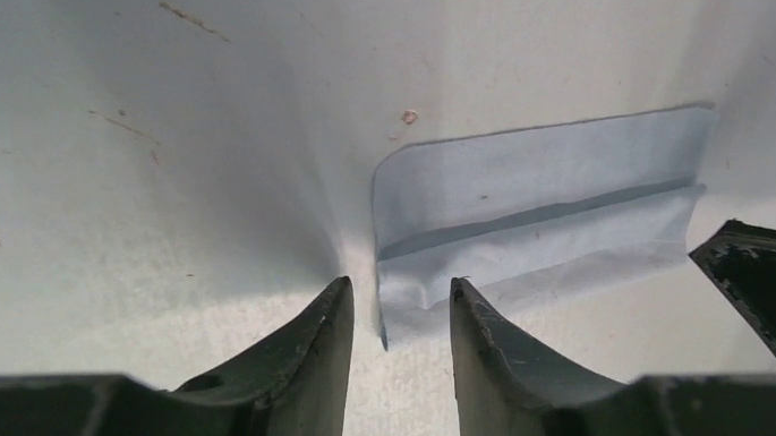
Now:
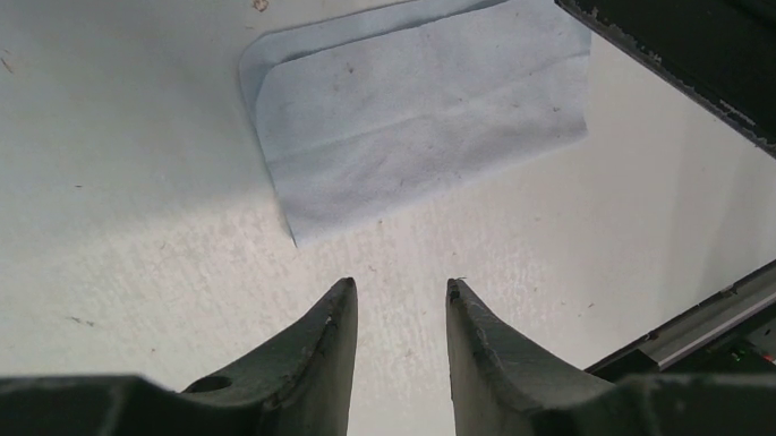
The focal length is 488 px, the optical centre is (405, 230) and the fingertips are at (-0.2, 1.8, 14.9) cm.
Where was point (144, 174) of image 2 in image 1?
[256, 269]
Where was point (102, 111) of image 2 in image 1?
[232, 207]
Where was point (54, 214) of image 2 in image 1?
[160, 300]
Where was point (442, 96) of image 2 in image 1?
[554, 217]
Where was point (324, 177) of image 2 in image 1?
[426, 283]
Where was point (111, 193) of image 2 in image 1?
[220, 283]
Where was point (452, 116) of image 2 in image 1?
[559, 237]
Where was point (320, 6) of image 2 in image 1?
[464, 123]
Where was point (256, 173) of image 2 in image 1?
[363, 275]
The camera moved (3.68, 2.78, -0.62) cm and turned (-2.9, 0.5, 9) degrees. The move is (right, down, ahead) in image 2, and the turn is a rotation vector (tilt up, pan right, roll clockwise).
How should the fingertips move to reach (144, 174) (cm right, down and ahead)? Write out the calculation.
Match in image 1: (256, 269)
Lens distortion: small
Without the rotation = (256, 269) rotated by (2.9, -0.5, -9) degrees = (258, 267)
Disparity in x = 258 - 144 = 114 px
Pixels from centre = 258 - 405 = -147 px
Depth = (focal length * move right - pixels from centre * move ahead) / disparity = (488 * 3.68 - (-147) * (-0.62)) / 114 = (1795.84 - 91.14) / 114 = 1704.7 / 114 = 15.0 cm
Right of the camera = (x - centre x) * depth / focal length = (144 - 405) * 15.0 / 488 = -8.0 cm
Down from the camera = (y - centre y) * depth / focal length = (174 - 230) * 15.0 / 488 = -1.7 cm
From the fingertips = (right, down, depth) - fingertips = (-8.0, -1.7, 15.0) - (-0.2, 1.8, 14.9) = (-7.8, -3.5, 0.1) cm
Would closing now pinch that exact spot? no
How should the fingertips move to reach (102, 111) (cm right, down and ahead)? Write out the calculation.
Match in image 1: (232, 207)
Lens distortion: small
Without the rotation = (232, 207) rotated by (2.9, -0.5, -9) degrees = (223, 210)
Disparity in x = 223 - 102 = 121 px
Pixels from centre = 223 - 405 = -182 px
Depth = (focal length * move right - pixels from centre * move ahead) / disparity = (488 * 3.68 - (-182) * (-0.62)) / 121 = (1795.84 - 112.84) / 121 = 1683 / 121 = 13.9 cm
Right of the camera = (x - centre x) * depth / focal length = (102 - 405) * 13.9 / 488 = -8.6 cm
Down from the camera = (y - centre y) * depth / focal length = (111 - 230) * 13.9 / 488 = -3.4 cm
From the fingertips = (right, down, depth) - fingertips = (-8.6, -3.4, 13.9) - (-0.2, 1.8, 14.9) = (-8.4, -5.2, -1.0) cm
Would closing now pinch that exact spot? no
